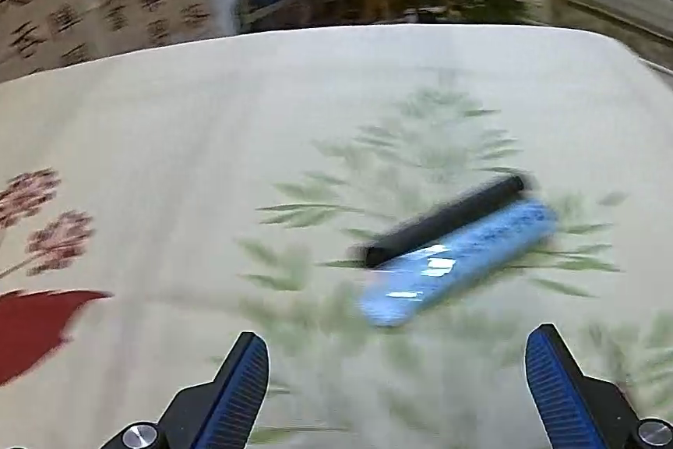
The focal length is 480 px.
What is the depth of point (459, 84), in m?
0.308
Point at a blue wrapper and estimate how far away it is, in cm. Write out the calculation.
Location: (460, 262)
Endpoints: (444, 239), (469, 282)
Apparent size = √((469 − 444)² + (282 − 239)²) = 50 px
Real size ≈ 2.0 cm
Distance from the camera = focal length × real size / apparent size = 480 × 2.0 / 50 = 19.2 cm
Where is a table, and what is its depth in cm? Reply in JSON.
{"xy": [141, 133], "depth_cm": 26.9}
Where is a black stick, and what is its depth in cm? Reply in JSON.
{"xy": [445, 219], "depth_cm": 20.3}
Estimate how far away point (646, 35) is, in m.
1.352
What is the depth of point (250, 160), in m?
0.246
